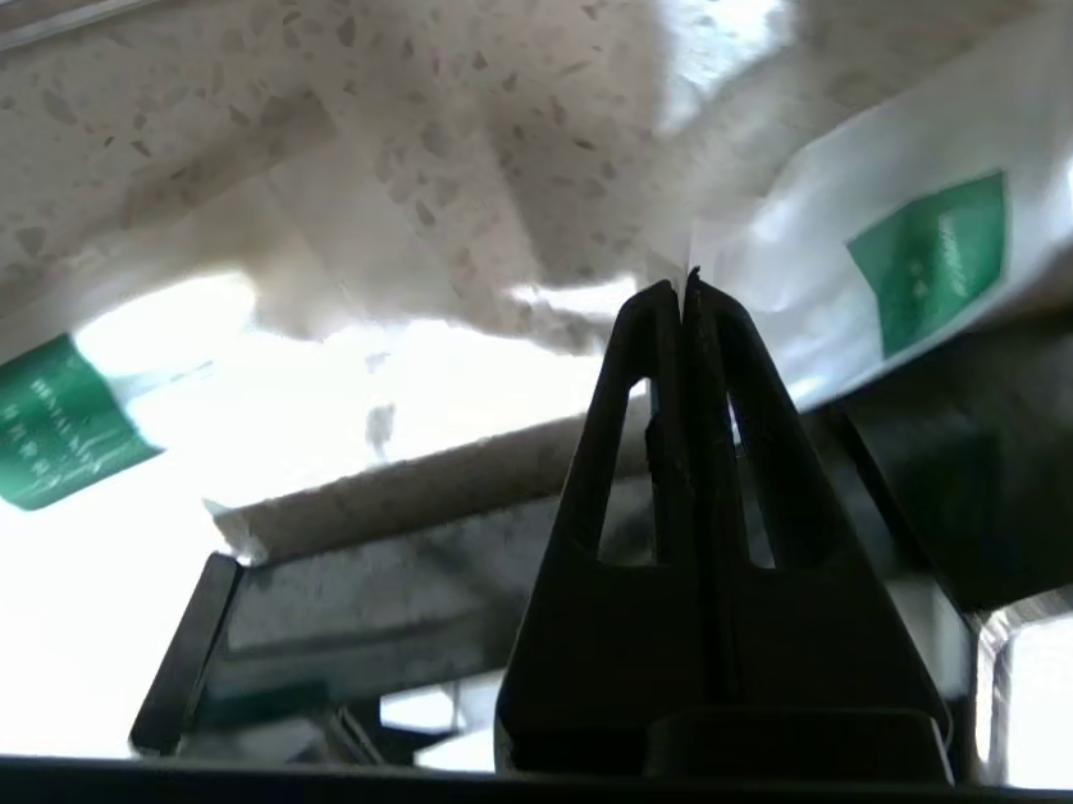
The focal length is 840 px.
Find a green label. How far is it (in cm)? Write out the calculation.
Position in the image: (923, 261)
Opposite edges: (907, 203), (969, 307)
Size in the image = √((969 - 907)² + (307 - 203)²) = 121 px
Real size ≈ 2.4 cm
Distance from the camera = focal length · real size / size in the image = 840 · 2.4 / 121 = 16.7 cm
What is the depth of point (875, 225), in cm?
15.2
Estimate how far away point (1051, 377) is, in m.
0.159
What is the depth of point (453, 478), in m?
0.177
